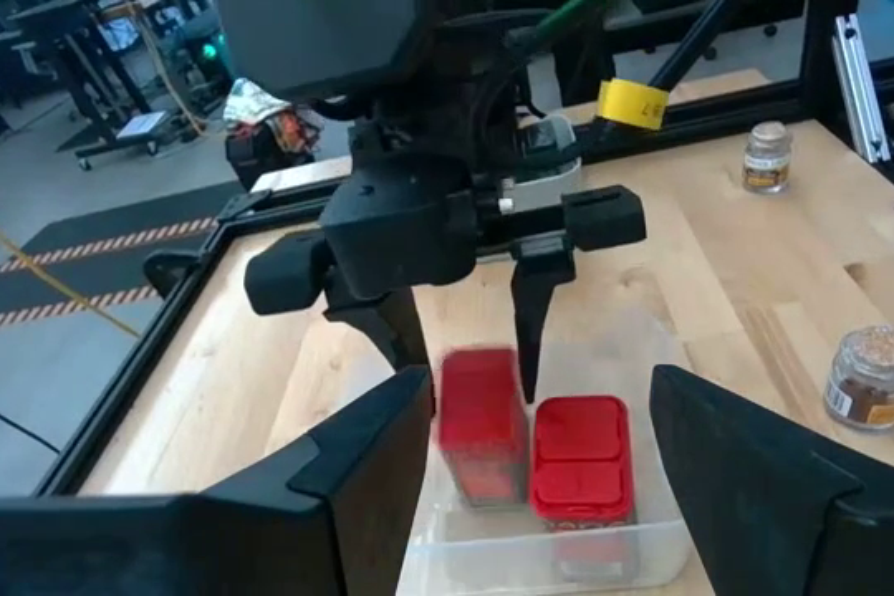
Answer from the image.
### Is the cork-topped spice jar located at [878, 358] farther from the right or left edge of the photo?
left

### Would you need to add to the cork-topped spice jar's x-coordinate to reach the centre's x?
no

